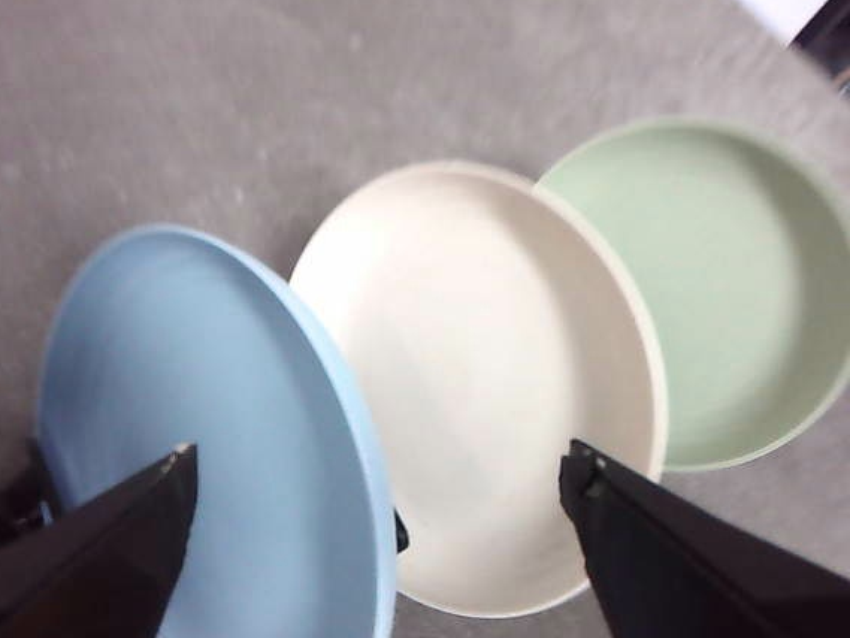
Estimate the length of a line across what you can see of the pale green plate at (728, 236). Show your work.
Physical size: about 18.7 cm
Edges: (659, 122), (796, 433)
Size in the image = sqrt((796 - 659)^2 + (433 - 122)^2) = 340 px
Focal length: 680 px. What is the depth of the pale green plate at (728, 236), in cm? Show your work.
Depth = focal length * physical size / size in the image = 680 * 18.7 / 340 = 37.4 cm
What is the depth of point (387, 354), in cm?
34.9
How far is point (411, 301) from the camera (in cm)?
34.0
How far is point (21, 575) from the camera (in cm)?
8.4
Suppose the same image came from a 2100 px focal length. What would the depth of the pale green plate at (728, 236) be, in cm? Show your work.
Depth = focal length * physical size / size in the image = 2100 * 18.7 / 340 = 115.5 cm
